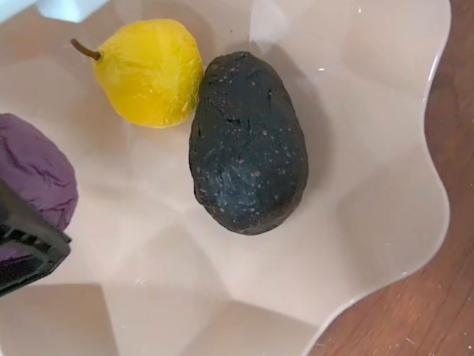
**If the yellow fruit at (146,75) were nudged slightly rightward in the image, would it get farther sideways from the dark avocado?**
No.

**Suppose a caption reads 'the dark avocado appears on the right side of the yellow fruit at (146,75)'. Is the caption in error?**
No.

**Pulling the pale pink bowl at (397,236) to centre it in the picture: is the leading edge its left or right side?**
Left.

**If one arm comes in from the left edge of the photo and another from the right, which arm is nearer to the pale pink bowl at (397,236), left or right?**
Right.

